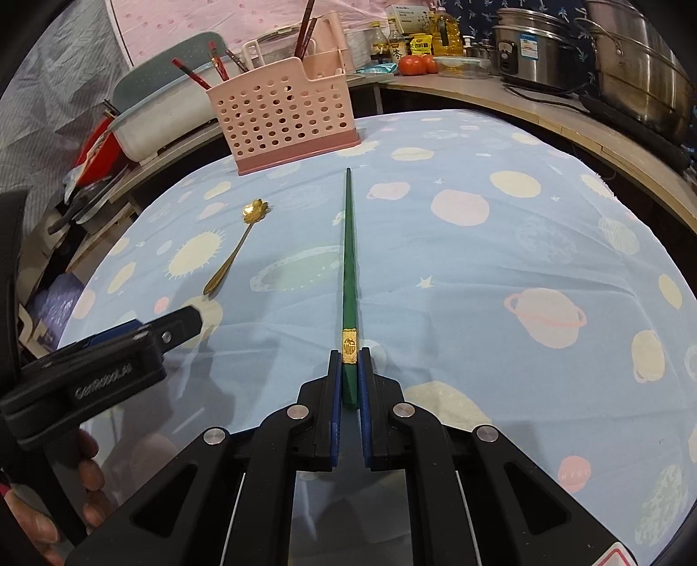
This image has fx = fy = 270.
Let me know the depth of pixel (310, 412). Tell me briefly. Depth: 7.5 cm.
Who is nearer to the camera, pixel (274, 306) or pixel (146, 151)? Tell me briefly. Pixel (274, 306) is closer.
please estimate depth for pixel (253, 135)
Tell me briefly. 30.4 cm or so.
Roughly how far is pixel (531, 155) from pixel (207, 300) in the actual scene? Tell me briefly. The distance is about 37.3 cm.
Is pixel (531, 155) or is pixel (407, 285) the farther one from the camera? Tell me briefly. That would be pixel (531, 155).
i need the depth for pixel (207, 300)
Tell me briefly. Roughly 18.0 cm.
